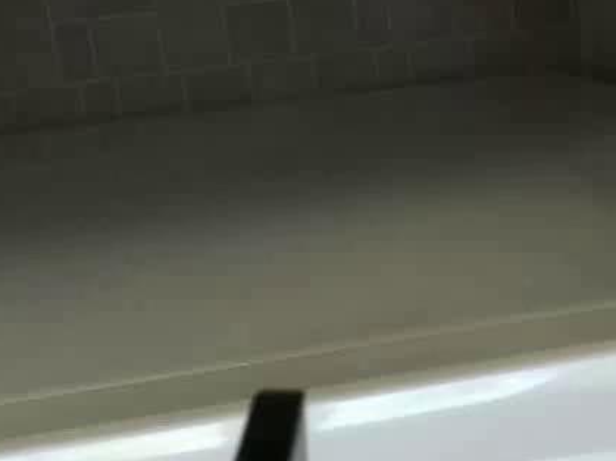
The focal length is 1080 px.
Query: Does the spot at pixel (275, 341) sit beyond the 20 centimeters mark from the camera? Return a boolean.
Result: true
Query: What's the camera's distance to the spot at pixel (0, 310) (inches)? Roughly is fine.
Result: About 22 inches from the camera.
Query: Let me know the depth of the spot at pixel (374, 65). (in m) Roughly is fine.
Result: 1.22 meters.
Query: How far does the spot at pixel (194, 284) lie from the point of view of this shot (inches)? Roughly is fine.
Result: 22 inches.
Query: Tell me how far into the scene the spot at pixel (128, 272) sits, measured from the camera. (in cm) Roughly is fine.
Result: About 60 centimeters.
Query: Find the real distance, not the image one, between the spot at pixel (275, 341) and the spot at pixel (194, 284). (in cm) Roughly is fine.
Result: Roughly 11 centimeters.
